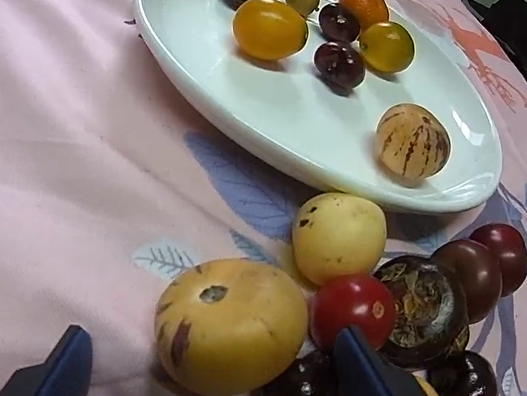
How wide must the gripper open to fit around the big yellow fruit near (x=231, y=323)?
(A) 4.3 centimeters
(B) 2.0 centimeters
A
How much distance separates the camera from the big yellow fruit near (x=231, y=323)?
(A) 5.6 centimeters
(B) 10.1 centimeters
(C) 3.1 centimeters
B
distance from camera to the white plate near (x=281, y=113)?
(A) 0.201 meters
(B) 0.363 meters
A
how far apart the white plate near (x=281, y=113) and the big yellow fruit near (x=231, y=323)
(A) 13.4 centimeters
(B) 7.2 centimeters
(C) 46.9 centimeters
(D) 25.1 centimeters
A
